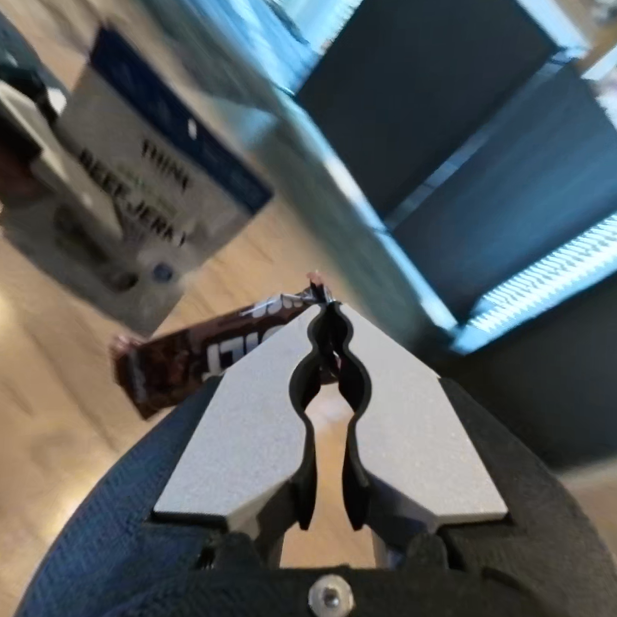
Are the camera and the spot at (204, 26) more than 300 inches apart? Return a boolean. False
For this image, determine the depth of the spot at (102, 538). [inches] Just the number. 2.3
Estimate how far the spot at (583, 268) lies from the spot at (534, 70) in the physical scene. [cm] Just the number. 156.5
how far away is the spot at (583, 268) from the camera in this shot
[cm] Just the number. 192.7
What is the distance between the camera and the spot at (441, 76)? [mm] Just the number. 3067
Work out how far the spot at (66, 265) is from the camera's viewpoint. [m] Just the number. 0.294
